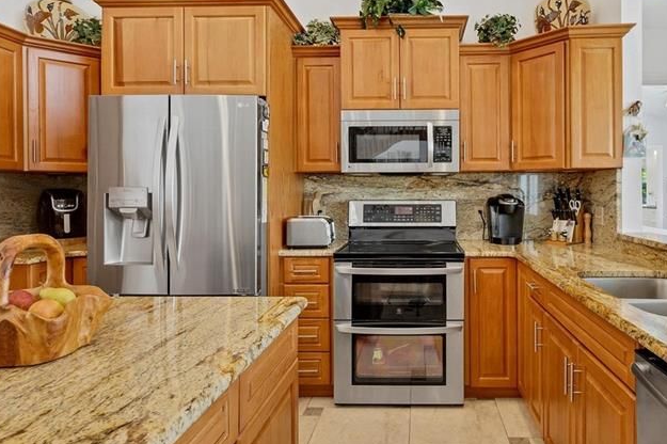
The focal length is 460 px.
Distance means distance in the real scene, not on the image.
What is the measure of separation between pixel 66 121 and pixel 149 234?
1.17 metres

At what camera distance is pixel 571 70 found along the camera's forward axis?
8.44 feet

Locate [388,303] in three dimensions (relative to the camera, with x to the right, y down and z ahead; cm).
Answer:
(36, 49, 278)

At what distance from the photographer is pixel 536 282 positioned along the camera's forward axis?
231 cm

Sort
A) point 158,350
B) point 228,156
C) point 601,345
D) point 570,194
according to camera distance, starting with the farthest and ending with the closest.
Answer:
point 570,194 → point 228,156 → point 601,345 → point 158,350

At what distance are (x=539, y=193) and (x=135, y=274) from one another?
2673 mm

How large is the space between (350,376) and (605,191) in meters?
2.01

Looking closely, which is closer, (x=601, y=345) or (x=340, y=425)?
(x=601, y=345)

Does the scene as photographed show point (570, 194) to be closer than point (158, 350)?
No

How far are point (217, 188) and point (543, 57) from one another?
216 cm

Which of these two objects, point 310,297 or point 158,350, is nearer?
point 158,350

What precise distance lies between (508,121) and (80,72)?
286 centimetres

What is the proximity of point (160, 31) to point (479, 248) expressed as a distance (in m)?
2.30

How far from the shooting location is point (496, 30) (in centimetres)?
289

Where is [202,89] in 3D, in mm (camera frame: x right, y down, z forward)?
(-722, -772, 2769)

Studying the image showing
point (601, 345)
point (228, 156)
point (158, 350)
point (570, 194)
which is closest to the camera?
point (158, 350)

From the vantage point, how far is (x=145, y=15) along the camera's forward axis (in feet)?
9.22

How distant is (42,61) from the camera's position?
322 centimetres

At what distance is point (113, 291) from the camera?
2.74 m

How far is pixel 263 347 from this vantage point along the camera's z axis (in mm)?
1127

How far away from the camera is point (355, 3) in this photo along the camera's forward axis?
3.35 meters

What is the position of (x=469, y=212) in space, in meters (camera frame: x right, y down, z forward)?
(1.03, -0.07, 3.30)

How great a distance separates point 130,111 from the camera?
270 centimetres
